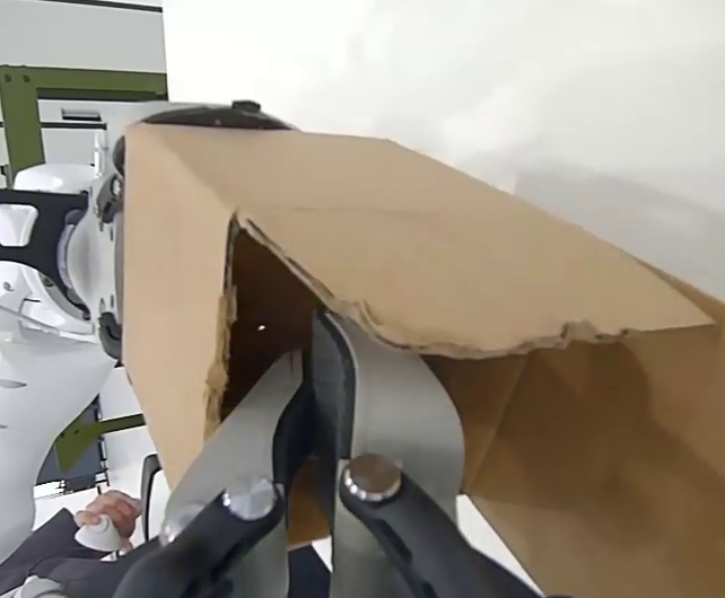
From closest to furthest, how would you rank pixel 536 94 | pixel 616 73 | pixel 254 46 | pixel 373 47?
pixel 616 73, pixel 536 94, pixel 373 47, pixel 254 46

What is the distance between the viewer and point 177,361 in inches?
4.88

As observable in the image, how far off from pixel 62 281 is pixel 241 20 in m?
0.250

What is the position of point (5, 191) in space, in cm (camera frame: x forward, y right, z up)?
(23.7, -16.3, 5.0)

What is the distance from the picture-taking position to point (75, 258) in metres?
0.226

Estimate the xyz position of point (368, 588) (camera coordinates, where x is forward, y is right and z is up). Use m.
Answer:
(0.081, 0.001, -0.045)

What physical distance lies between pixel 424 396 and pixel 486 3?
182mm

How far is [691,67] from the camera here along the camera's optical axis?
153 mm

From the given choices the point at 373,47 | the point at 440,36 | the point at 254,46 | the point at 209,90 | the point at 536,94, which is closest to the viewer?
the point at 536,94

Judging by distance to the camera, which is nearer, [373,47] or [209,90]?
[373,47]

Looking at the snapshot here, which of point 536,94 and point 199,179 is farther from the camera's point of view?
point 536,94

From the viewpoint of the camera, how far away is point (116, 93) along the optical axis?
2.867 ft

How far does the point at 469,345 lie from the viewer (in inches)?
3.28

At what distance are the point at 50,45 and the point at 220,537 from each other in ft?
5.801

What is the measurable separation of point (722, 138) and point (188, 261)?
14.3 centimetres

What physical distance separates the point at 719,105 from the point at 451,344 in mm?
121

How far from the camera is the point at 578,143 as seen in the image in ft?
0.612

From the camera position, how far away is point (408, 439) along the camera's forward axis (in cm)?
8.8

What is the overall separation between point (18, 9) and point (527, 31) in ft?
5.595

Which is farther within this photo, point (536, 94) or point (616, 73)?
point (536, 94)

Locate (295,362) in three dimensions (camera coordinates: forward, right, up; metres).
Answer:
(0.115, -0.015, -0.013)

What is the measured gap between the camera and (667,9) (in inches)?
6.16

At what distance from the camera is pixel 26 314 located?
30.4 cm
